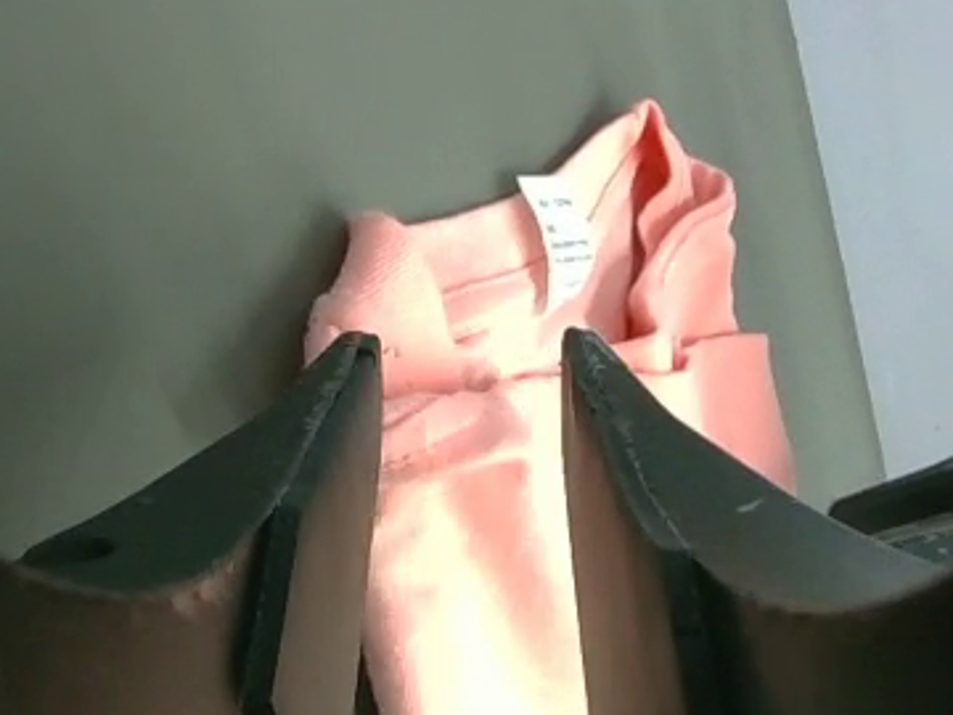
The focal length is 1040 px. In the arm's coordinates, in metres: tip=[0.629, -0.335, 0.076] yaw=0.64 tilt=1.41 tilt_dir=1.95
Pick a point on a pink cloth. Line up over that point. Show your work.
Pink cloth: at (475, 655)
Going straight down, the gripper lands at: (249, 390)
Offset right in the picture ≈ 0.052 m
Offset up in the picture ≈ -0.040 m
Picture right, in the arm's axes = (cos(yaw), sin(yaw)) = (cos(0.64), sin(0.64)) = (0.802, 0.597)
Picture up, in the arm's axes = (-sin(yaw), cos(yaw)) = (-0.597, 0.802)
Move = offset right × picture right + offset up × picture up = 0.052 × (0.802, 0.597) + (-0.040) × (-0.597, 0.802) = (0.066, -0.001) m
Goal = tip + move = (0.629, -0.335) + (0.066, -0.001) = (0.695, -0.336) m
Length of the move = √(0.066² + (-0.001)²) = 0.066 m
Lined up to begin with (within 0.02 m)? 0.066 ≥ 0.02, so no
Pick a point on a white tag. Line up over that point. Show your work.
White tag: at (567, 234)
Going straight down, the gripper lands at: (249, 390)
Offset right in the picture ≈ 0.100 m
Offset up in the picture ≈ 0.061 m
Picture right, in the arm's axes = (cos(yaw), sin(yaw)) = (cos(0.64), sin(0.64)) = (0.802, 0.597)
Picture up, in the arm's axes = (-sin(yaw), cos(yaw)) = (-0.597, 0.802)
Move = offset right × picture right + offset up × picture up = 0.100 × (0.802, 0.597) + 0.061 × (-0.597, 0.802) = (0.044, 0.109) m
Goal = tip + move = (0.629, -0.335) + (0.044, 0.109) = (0.673, -0.226) m
Length of the move = √(0.044² + 0.109²) = 0.118 m
Lined up to begin with (within 0.02 m)? 0.118 ≥ 0.02, so no
